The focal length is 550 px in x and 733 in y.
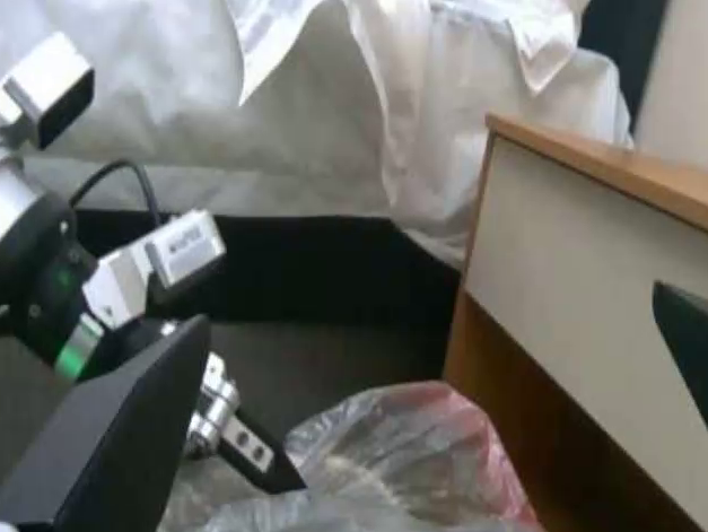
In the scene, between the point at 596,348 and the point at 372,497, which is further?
the point at 596,348

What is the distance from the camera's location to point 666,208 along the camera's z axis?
0.387 metres

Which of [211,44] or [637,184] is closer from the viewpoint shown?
[637,184]

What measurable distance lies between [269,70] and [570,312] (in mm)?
322

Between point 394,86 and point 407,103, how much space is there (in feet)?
0.085

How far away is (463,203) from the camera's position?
28.53 inches

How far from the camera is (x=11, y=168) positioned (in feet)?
0.998

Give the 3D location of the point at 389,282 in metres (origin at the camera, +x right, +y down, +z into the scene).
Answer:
(0.049, 0.017, 0.753)

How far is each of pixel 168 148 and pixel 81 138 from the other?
7.6cm

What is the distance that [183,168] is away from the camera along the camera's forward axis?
22.55 inches

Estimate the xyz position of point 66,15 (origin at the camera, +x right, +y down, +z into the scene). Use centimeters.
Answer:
(-25.5, -16.7, 50.1)

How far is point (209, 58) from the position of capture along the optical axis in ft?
1.784

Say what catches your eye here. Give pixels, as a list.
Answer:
- garbage bag [378,520]

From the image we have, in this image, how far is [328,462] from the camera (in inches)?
14.28

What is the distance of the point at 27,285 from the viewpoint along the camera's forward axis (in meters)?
0.298

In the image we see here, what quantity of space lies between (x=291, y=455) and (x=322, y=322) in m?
0.378

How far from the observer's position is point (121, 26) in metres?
0.513

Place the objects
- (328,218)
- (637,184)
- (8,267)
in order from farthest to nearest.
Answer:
(328,218) > (637,184) > (8,267)
